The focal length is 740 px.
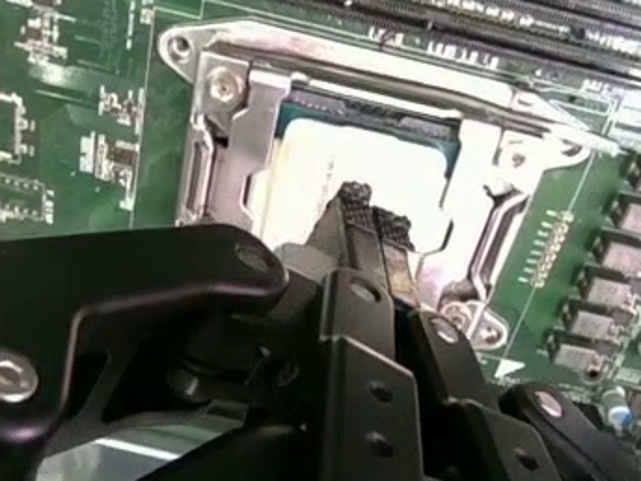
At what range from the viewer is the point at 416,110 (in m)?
0.172

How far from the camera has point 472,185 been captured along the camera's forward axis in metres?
0.177

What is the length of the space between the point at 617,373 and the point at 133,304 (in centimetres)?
15.9

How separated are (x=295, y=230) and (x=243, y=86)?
0.037 meters

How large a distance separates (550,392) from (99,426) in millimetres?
74

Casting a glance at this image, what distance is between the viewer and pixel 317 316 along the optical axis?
0.366ft

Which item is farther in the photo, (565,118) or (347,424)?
(565,118)

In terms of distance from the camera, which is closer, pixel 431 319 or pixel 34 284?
pixel 34 284

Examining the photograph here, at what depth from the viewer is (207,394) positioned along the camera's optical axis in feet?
0.349

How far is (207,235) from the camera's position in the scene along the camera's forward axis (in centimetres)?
11.4

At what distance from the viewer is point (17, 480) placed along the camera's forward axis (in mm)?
70

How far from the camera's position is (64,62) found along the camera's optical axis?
0.176 meters

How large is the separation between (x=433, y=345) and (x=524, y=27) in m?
0.082

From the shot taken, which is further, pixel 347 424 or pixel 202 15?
pixel 202 15

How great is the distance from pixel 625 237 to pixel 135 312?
0.133 m

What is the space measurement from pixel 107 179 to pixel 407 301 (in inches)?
3.66

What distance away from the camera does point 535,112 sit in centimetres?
17.3

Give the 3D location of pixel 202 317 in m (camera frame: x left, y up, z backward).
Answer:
(0.017, -0.011, -0.104)

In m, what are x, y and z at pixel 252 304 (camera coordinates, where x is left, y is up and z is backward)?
(0.010, -0.010, -0.109)

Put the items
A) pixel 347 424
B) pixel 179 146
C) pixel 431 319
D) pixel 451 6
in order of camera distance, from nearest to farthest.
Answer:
pixel 347 424
pixel 431 319
pixel 451 6
pixel 179 146

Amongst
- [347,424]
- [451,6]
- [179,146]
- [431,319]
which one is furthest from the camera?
[179,146]

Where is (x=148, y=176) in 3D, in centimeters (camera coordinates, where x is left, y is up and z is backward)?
(4.4, 1.6, -18.8)

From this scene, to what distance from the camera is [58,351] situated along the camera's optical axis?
77 millimetres
